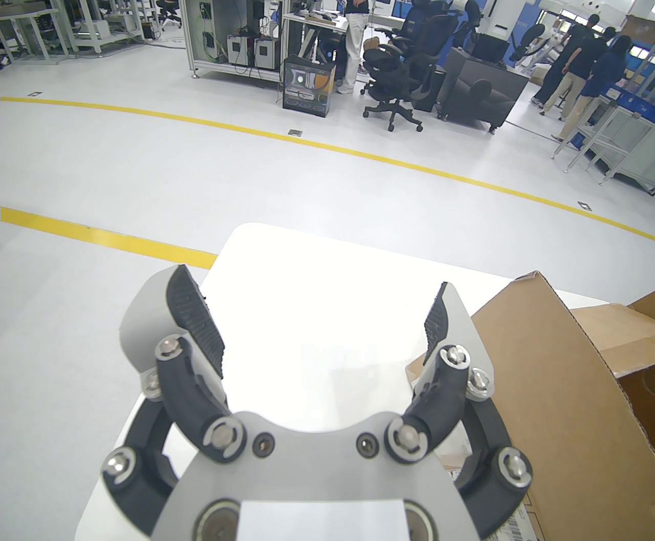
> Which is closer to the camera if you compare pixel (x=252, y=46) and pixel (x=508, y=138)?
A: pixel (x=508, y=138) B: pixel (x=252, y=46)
B
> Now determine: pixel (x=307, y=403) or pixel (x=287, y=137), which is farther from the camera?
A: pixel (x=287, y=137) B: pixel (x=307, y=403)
A
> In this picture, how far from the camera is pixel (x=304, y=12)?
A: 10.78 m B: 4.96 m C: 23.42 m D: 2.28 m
D
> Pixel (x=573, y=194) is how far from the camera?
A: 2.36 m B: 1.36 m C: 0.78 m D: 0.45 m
A
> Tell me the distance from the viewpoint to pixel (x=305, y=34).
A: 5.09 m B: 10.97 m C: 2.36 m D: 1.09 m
C
